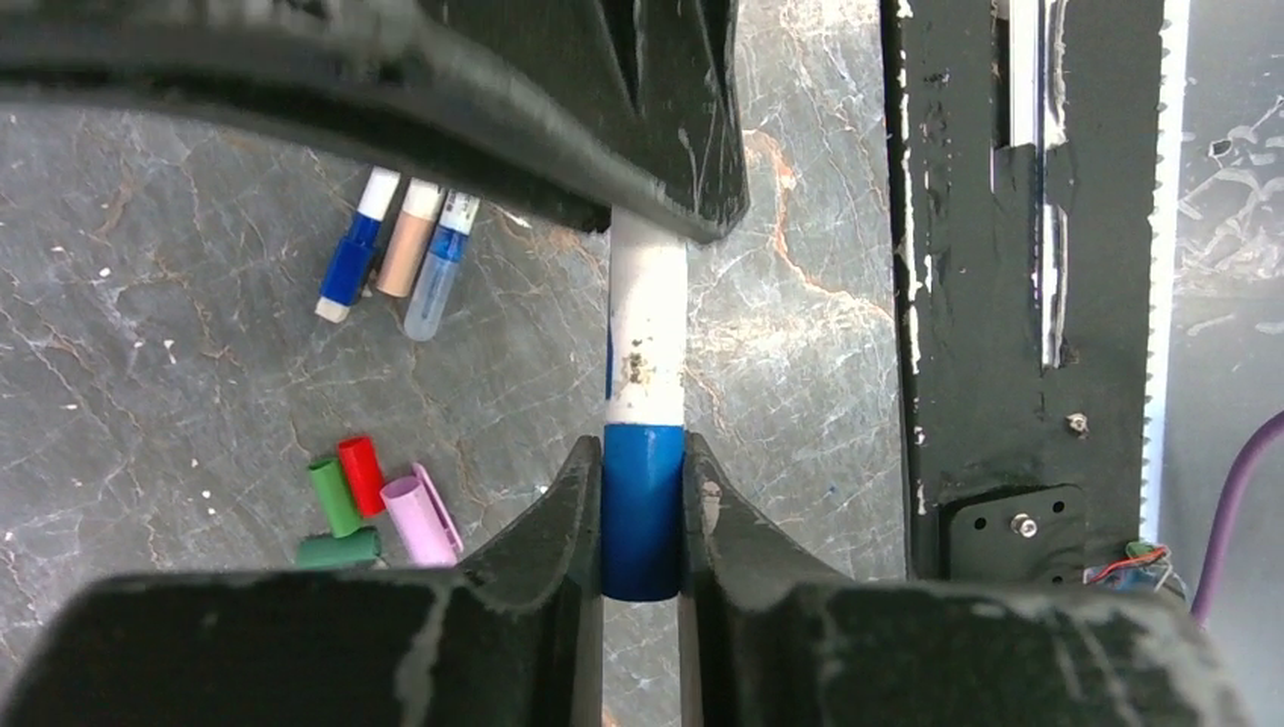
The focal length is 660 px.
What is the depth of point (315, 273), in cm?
24.3
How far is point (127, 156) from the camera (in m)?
0.226
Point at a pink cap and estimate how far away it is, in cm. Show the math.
Position in the image: (421, 518)
Endpoints: (399, 532), (445, 509)
Span in the image = √((445 - 399)² + (532 - 509)²) = 51 px
Real span ≈ 1.9 cm
Distance from the camera = focal length · real span / span in the image = 660 · 1.9 / 51 = 24.6 cm
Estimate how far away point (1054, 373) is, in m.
0.295
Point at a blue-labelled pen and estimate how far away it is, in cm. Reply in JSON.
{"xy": [350, 264], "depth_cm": 23.3}
